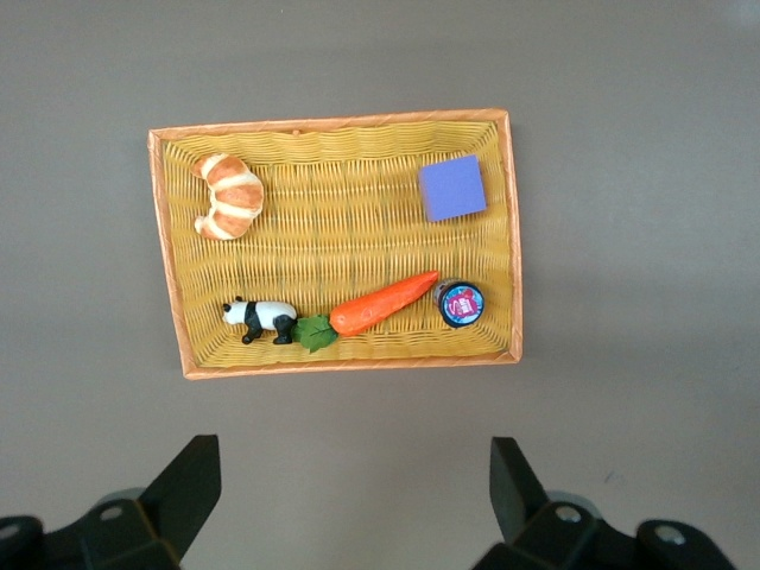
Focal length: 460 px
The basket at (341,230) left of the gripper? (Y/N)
Y
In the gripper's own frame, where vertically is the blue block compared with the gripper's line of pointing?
up by 148 millimetres
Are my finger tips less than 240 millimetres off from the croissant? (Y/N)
N
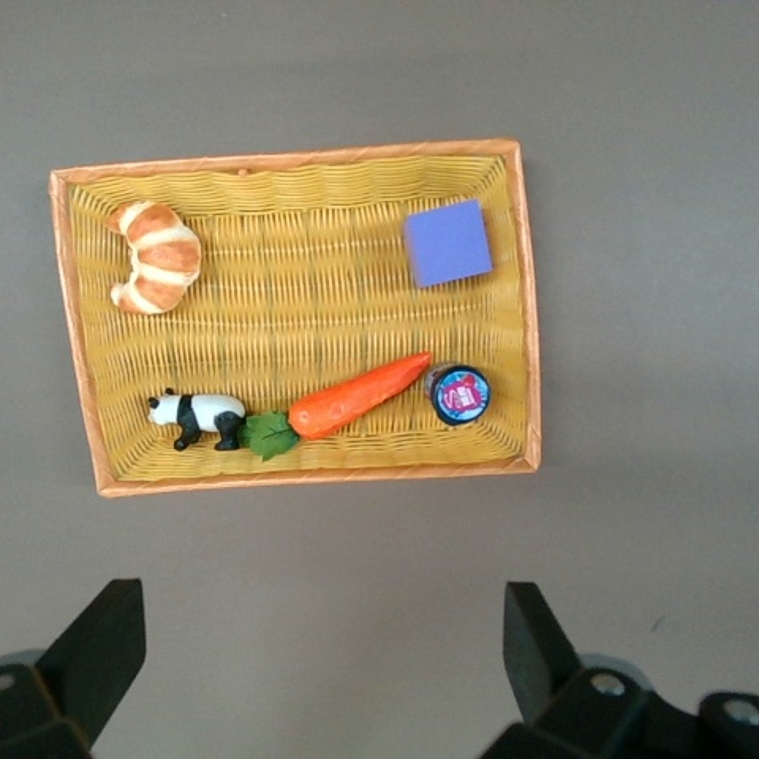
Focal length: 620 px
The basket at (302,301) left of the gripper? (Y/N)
Y
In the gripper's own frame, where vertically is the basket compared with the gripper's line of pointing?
up by 106 millimetres
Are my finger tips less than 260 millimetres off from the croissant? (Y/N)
N
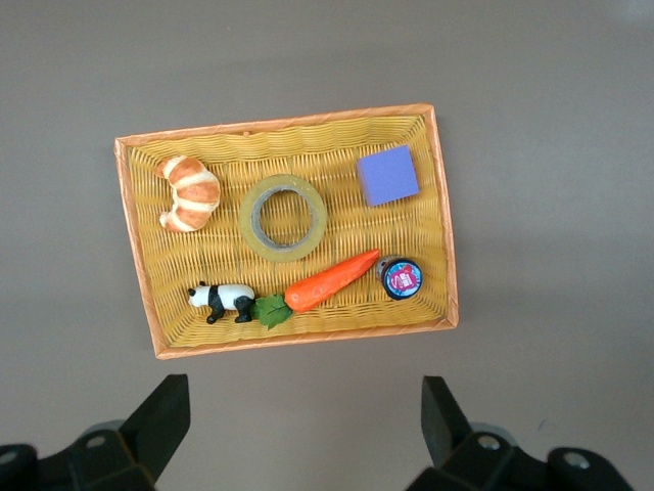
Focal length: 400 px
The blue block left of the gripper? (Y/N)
N
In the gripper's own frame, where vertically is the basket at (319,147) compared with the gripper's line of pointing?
up by 166 millimetres
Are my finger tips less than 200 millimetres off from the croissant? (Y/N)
N
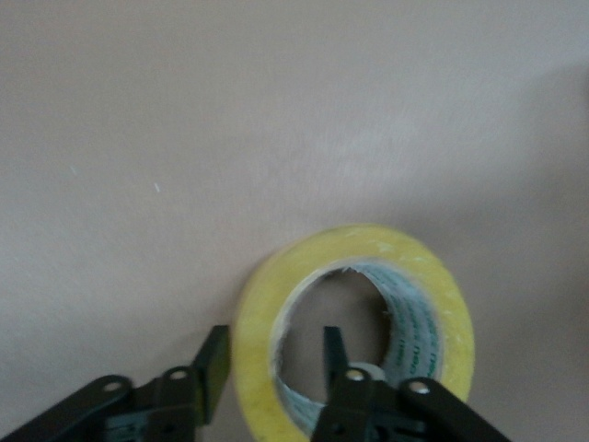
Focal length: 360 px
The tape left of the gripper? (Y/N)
N
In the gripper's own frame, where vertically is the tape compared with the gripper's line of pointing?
up by 9 millimetres
